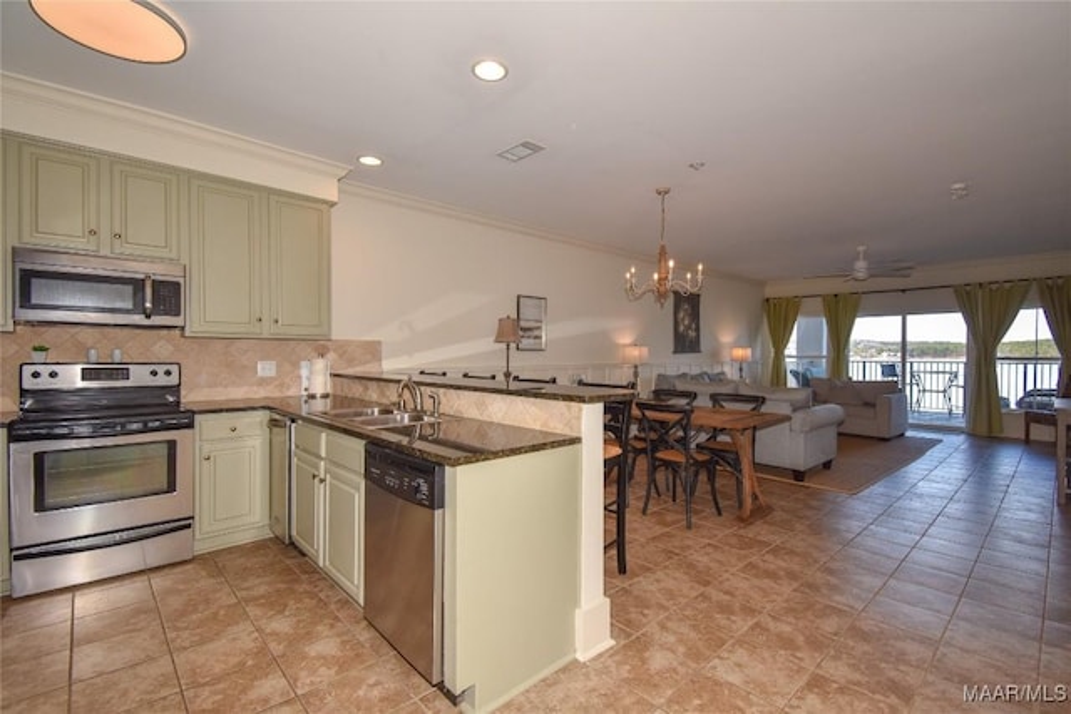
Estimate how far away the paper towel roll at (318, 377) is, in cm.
401.6
